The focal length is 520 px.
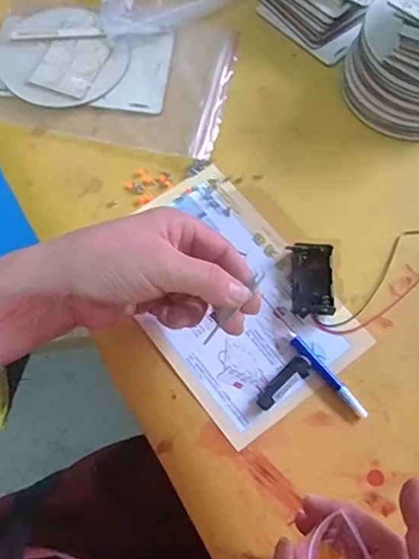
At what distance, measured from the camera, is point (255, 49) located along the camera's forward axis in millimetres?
530

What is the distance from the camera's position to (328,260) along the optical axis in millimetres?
429

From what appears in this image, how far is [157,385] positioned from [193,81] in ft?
0.944

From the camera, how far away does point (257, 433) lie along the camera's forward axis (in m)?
0.376

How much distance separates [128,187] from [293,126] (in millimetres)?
161

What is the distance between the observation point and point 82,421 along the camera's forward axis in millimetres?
1127

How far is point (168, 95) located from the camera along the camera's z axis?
502mm

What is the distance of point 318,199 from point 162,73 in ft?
0.636

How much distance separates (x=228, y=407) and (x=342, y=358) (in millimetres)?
96

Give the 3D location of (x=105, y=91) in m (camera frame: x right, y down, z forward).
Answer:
(-0.096, -0.170, 0.498)

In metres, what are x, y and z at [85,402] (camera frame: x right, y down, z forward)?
(-0.281, 0.280, 1.148)

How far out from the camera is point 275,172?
0.473m

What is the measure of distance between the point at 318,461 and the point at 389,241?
19.2 cm

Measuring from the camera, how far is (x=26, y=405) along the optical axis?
1118 millimetres

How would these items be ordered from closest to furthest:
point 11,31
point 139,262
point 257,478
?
point 139,262 < point 257,478 < point 11,31

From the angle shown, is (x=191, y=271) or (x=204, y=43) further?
(x=204, y=43)

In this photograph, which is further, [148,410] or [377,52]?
[377,52]

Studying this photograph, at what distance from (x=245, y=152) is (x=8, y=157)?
8.35 inches

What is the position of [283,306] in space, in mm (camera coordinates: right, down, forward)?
(58, 23, 420)

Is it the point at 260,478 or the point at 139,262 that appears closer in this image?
the point at 139,262

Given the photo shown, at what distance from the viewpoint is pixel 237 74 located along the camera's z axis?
514mm

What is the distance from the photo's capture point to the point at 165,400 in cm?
38.8

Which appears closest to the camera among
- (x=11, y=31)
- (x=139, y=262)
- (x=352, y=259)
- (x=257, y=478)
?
(x=139, y=262)
